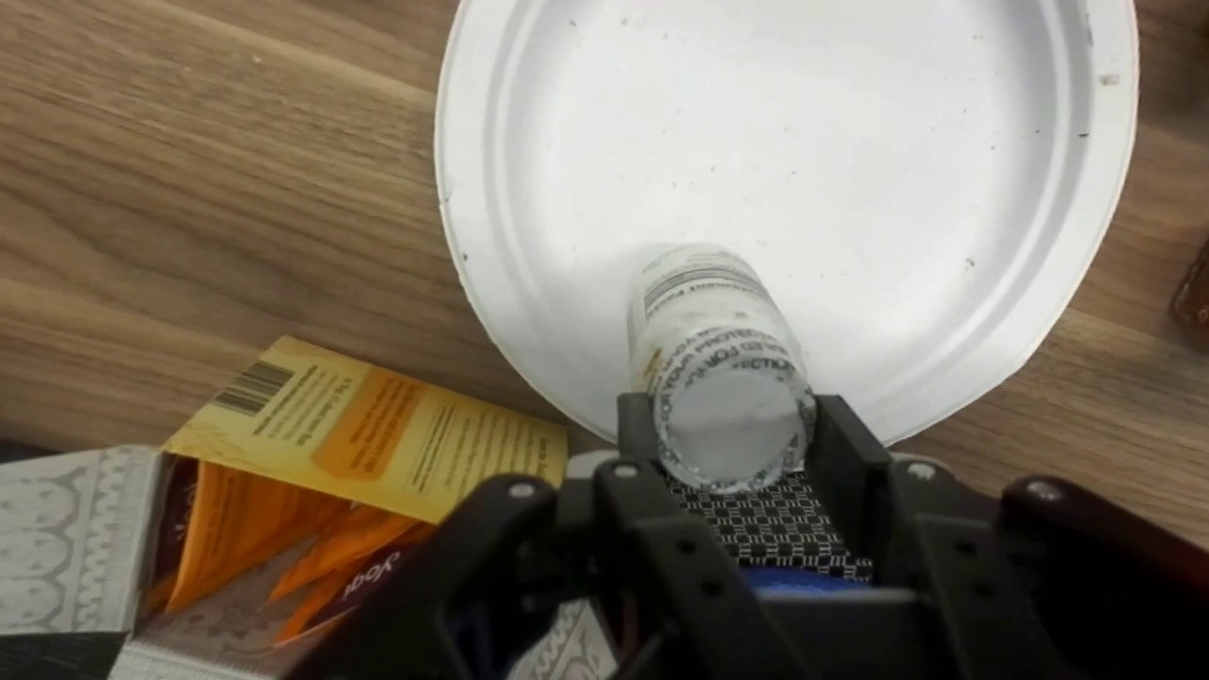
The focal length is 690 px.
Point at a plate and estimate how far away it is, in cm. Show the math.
Position in the image: (802, 124)
Edge pixels: (443, 221), (1109, 221)
Span in pixels = 1109 - 443 = 666 px
Physical span: about 21.5 cm
Distance from the camera = focal length * physical span / span in pixels = 690 * 21.5 / 666 = 22.3 cm
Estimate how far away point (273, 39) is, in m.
0.217
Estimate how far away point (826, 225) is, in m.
0.243
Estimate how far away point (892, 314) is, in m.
0.253
